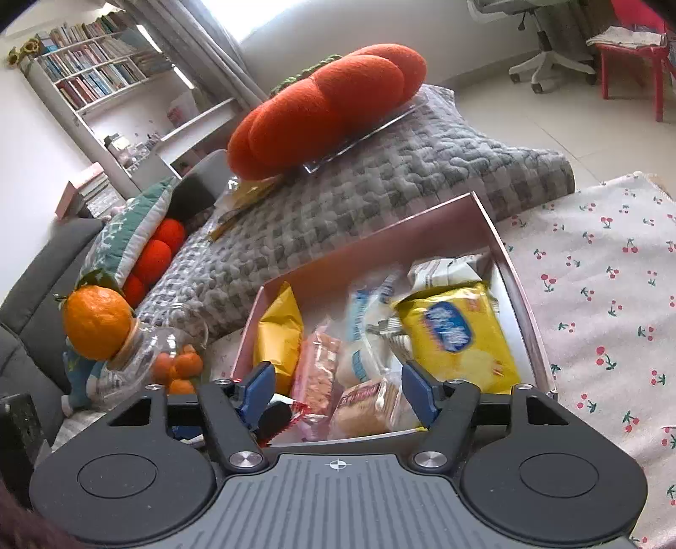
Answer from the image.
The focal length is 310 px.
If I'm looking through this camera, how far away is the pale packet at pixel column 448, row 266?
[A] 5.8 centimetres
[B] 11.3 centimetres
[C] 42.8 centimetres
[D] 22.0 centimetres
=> [D] 22.0 centimetres
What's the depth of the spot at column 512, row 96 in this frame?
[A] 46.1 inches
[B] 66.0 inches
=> [A] 46.1 inches
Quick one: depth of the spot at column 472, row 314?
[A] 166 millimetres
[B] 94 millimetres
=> [A] 166 millimetres
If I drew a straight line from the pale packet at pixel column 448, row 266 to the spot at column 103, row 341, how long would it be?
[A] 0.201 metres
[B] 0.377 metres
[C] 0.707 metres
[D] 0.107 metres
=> [B] 0.377 metres
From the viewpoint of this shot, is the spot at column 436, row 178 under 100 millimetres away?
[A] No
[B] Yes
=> [A] No
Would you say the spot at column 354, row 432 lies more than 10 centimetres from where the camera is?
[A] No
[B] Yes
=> [B] Yes
